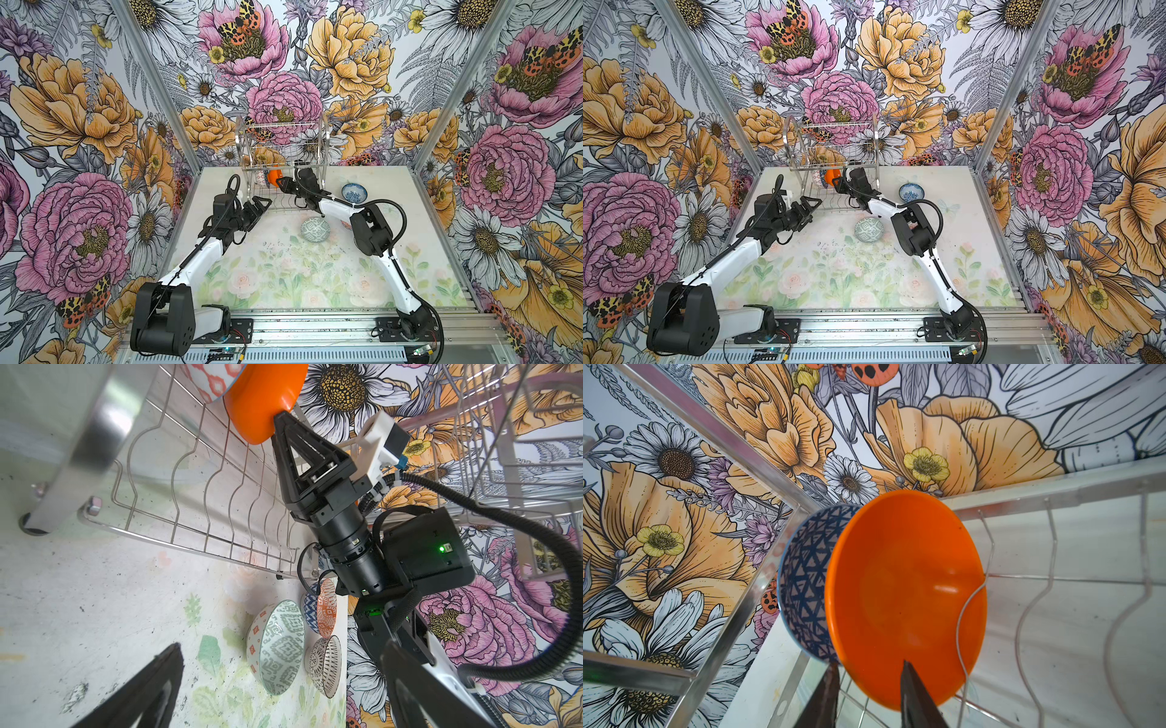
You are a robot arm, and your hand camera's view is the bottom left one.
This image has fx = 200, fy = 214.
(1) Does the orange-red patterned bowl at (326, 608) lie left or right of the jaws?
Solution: Right
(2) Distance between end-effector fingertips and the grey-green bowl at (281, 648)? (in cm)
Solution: 28.2 cm
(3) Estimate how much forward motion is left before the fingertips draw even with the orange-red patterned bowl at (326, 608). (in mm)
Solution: 312 mm
